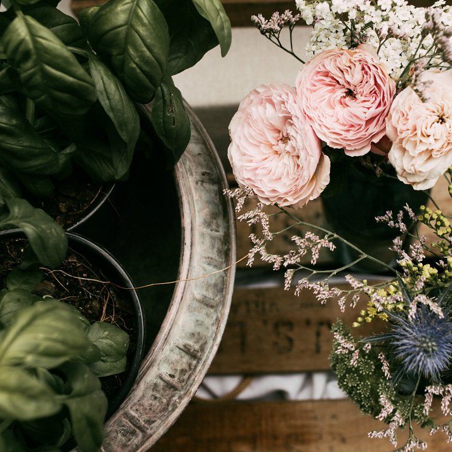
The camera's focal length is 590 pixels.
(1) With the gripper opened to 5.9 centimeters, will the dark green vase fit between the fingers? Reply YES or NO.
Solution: NO
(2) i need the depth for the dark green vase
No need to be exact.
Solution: Measured from the camera, the dark green vase is 48 centimeters away.
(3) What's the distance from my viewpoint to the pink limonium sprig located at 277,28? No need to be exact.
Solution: The distance between the lens and the pink limonium sprig located at 277,28 is 42 centimeters.
